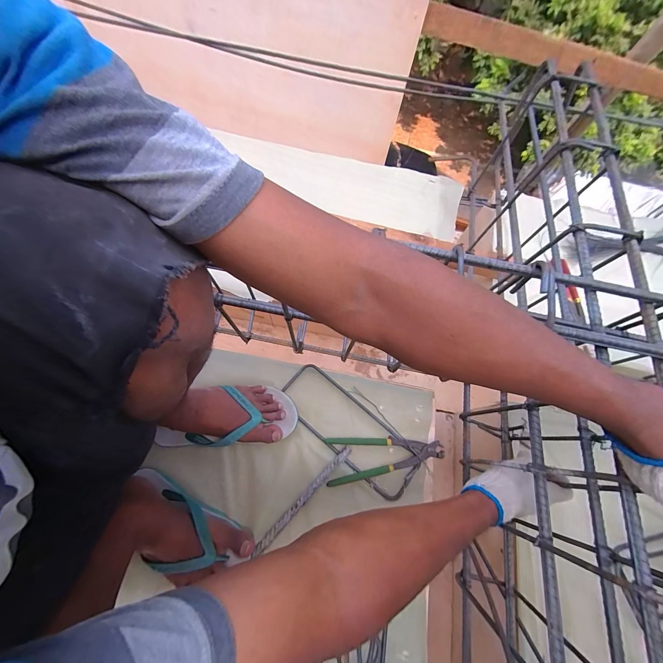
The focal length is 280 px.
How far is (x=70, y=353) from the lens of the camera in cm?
13.0

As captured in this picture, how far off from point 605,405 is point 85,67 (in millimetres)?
359

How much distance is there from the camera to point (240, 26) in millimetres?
821

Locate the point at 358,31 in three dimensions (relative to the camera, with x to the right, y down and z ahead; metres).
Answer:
(0.076, -0.854, 0.807)

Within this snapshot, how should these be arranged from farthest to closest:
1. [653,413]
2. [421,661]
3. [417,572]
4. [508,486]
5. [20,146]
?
[421,661]
[508,486]
[417,572]
[653,413]
[20,146]

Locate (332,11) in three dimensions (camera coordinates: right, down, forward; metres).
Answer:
(0.003, -0.873, 0.773)

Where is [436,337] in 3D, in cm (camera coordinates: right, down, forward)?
(7.6, 0.4, 20.5)

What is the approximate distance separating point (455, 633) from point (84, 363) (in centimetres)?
85.9

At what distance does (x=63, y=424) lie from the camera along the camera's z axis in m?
0.211

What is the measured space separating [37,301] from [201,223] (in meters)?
0.075

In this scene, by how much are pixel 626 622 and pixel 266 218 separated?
78.0 centimetres

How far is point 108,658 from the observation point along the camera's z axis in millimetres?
145

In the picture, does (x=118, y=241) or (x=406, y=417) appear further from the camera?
(x=406, y=417)

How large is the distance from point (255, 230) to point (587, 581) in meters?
0.714

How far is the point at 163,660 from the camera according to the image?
0.151 m

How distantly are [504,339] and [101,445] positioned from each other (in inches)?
14.32

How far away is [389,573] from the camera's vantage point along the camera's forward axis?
0.862 ft

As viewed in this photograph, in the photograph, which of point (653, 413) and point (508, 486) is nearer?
point (653, 413)

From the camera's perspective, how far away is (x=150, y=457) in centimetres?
52.1

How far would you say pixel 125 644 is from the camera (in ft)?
0.497

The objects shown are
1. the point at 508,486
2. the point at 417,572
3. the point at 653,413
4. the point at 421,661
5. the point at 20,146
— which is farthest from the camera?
the point at 421,661

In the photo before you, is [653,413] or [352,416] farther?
[352,416]

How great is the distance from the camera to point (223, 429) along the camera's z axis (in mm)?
497
